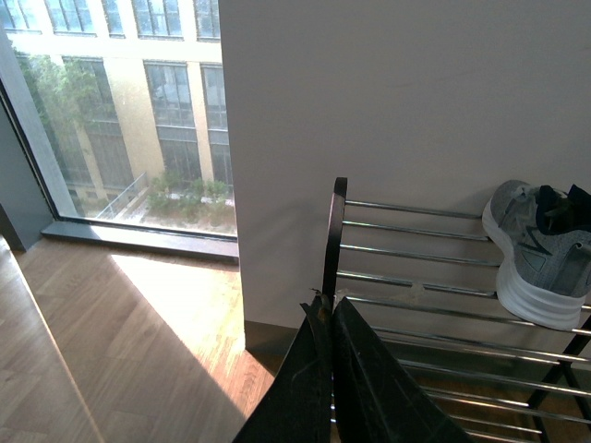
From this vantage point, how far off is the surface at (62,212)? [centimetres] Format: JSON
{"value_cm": 130}
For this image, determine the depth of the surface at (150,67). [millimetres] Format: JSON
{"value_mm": 913}
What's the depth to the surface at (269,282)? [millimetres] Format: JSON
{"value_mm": 761}
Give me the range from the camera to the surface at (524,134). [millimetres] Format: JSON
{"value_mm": 507}
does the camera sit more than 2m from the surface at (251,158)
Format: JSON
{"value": false}
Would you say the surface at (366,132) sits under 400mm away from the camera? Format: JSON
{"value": false}
